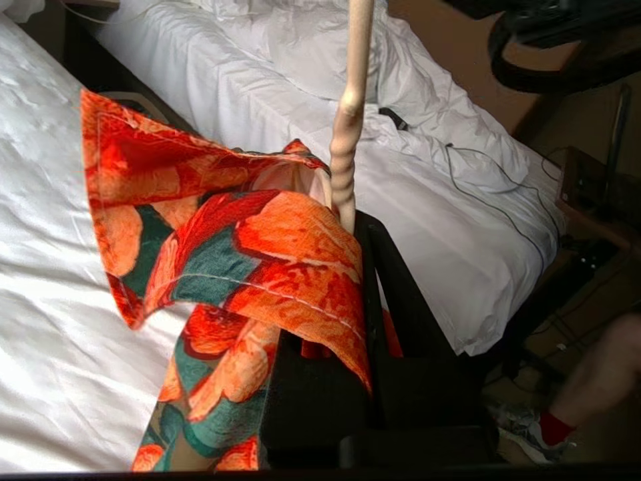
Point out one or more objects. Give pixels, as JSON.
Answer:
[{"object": "cream hanger", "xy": [348, 127]}, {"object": "shirt", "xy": [250, 254]}]

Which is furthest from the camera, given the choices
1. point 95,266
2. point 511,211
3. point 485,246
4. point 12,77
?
point 511,211

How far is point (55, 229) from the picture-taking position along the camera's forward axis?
0.525 m

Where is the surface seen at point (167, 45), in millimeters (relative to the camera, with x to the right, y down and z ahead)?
(-490, -626, 1376)

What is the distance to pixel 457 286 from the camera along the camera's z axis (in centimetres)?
105.7

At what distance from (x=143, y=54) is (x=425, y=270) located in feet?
3.900

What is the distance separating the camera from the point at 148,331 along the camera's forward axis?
0.474 m

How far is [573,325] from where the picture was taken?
147.8 cm

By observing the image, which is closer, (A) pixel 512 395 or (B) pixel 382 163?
(B) pixel 382 163

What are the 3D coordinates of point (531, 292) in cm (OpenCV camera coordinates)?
(59.0, 14.6, 123.4)

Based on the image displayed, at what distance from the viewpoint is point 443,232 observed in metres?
1.063

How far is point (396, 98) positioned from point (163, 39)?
0.768 meters

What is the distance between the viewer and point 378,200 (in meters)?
1.096

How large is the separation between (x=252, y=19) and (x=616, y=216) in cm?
108.0

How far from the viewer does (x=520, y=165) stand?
1.332 metres

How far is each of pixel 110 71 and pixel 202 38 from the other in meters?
0.501

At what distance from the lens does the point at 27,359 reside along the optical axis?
0.399m

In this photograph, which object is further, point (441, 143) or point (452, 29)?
point (452, 29)
